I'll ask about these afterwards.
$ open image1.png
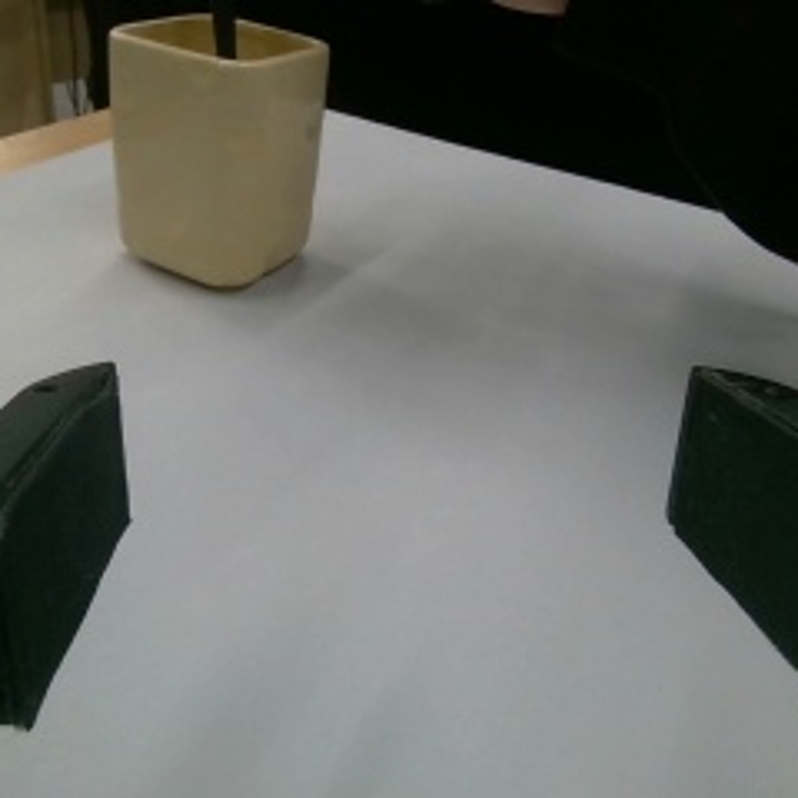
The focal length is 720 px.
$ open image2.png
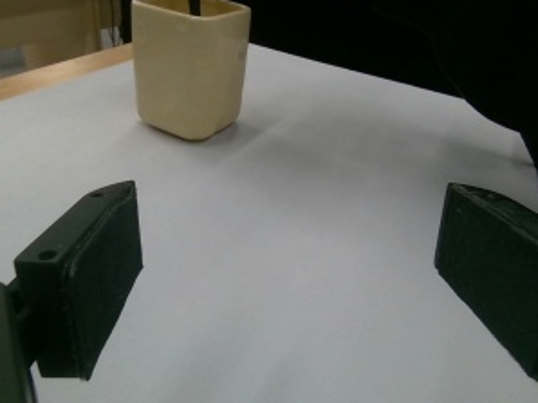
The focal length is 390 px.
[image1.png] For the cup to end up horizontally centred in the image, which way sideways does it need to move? right
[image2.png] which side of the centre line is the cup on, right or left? left
